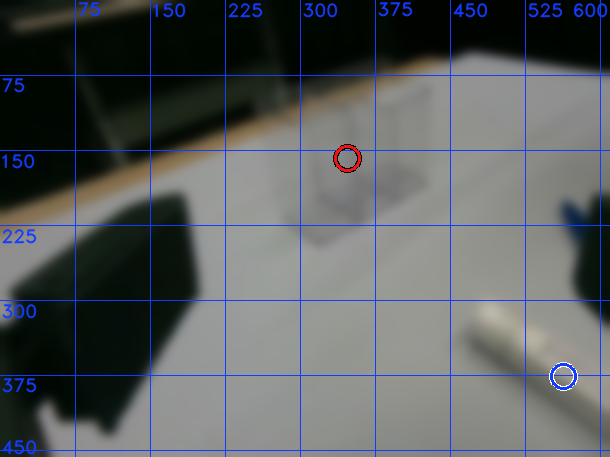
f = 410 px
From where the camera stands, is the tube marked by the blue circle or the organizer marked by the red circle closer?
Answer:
tube
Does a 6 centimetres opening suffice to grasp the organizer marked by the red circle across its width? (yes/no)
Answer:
No
